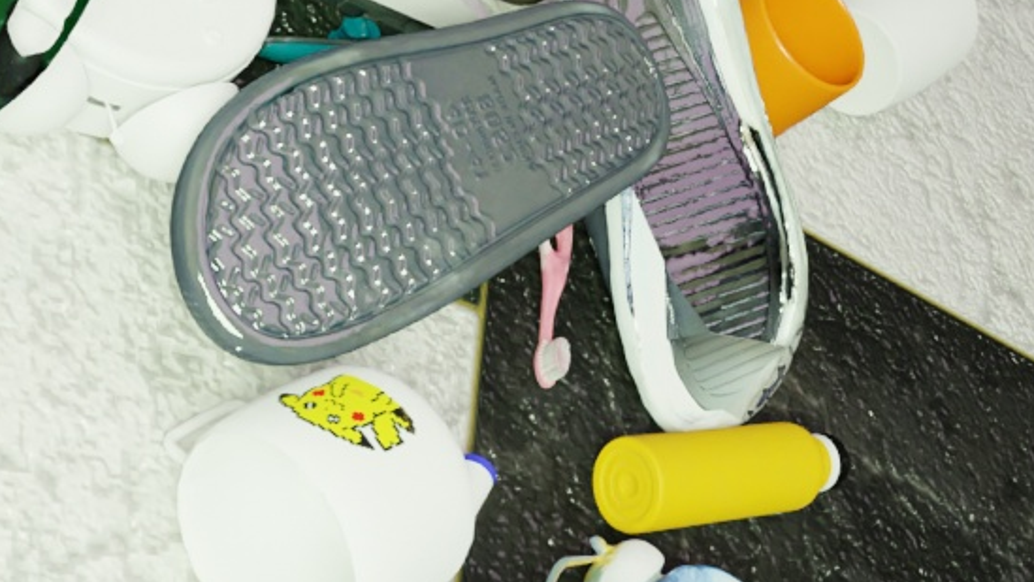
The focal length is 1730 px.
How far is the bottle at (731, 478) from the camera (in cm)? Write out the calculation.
Edges: (592, 489), (842, 463)
Actual span ≈ 11.8 cm
Apparent span = √((842 - 592)² + (489 - 463)²) = 251 px
Depth = focal length · actual span / apparent span = 1730 · 11.8 / 251 = 81.3 cm
